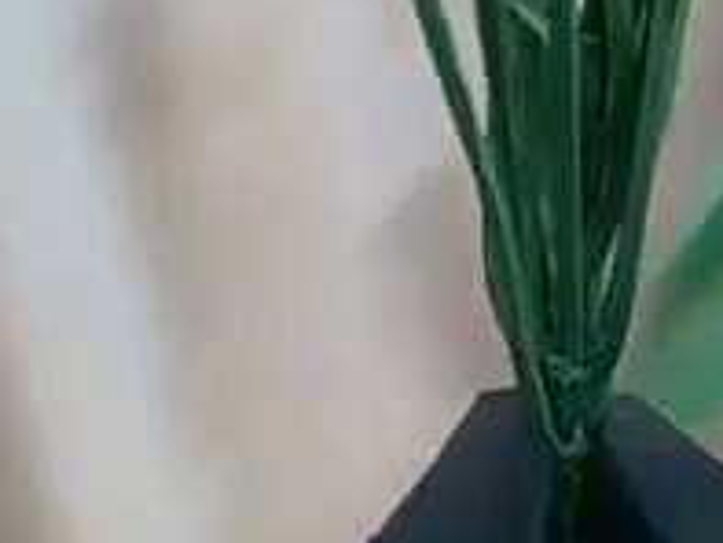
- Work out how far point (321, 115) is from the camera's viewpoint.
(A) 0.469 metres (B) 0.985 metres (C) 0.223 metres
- C
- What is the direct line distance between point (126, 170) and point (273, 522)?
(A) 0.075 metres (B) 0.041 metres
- A
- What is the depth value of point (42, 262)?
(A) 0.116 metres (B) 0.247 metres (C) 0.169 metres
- B
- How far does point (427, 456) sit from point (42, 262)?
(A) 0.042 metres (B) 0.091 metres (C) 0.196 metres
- B
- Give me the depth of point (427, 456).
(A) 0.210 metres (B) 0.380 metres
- A
